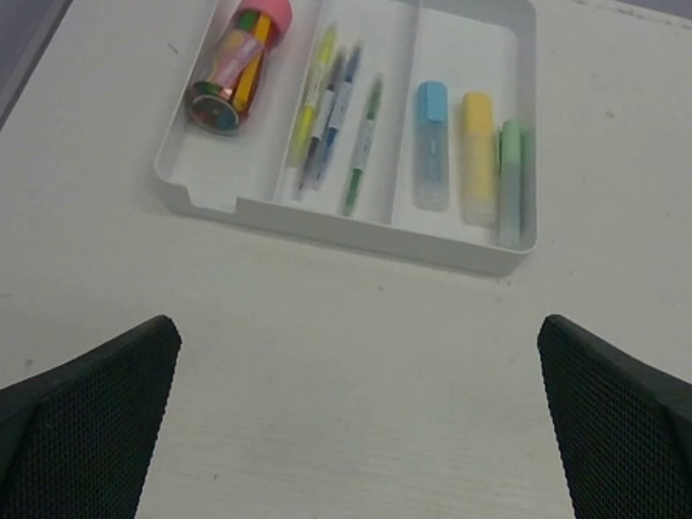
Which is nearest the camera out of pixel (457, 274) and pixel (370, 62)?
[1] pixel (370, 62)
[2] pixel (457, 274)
2
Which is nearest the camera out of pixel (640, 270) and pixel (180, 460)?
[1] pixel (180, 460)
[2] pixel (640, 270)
1
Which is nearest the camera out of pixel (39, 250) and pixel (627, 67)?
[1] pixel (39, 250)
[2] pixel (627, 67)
1
